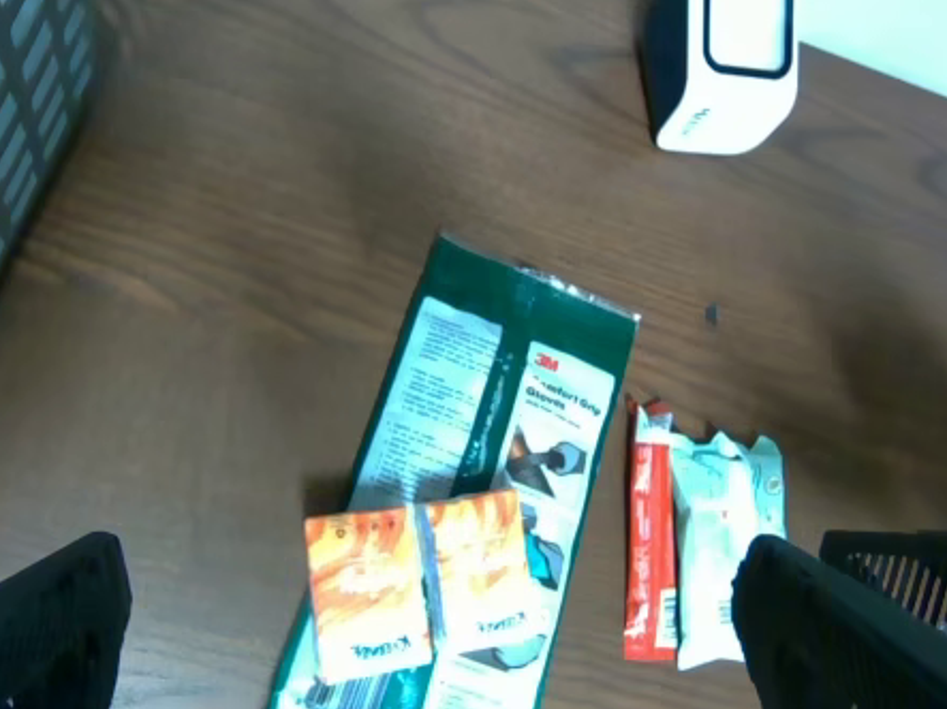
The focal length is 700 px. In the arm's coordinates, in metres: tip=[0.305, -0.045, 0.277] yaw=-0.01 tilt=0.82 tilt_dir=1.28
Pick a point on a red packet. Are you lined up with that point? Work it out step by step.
Red packet: at (650, 586)
Where the gripper would land if lowered vertically: (265, 561)
Gap right in the picture ≈ 0.217 m
Gap up in the picture ≈ -0.013 m
Picture right, in the arm's axes = (cos(yaw), sin(yaw)) = (cos(-0.01), sin(-0.01)) = (1.000, -0.010)
Picture up, in the arm's axes = (-sin(yaw), cos(yaw)) = (0.010, 1.000)
Move = gap right × picture right + gap up × picture up = 0.217 × (1.000, -0.010) + (-0.013) × (0.010, 1.000) = (0.217, -0.015) m
Goal = tip + move = (0.305, -0.045) + (0.217, -0.015) = (0.522, -0.060) m
Length of the move = √(0.217² + (-0.015)²) = 0.218 m
Lined up (within 0.02 m)? 0.218 ≥ 0.02, so no
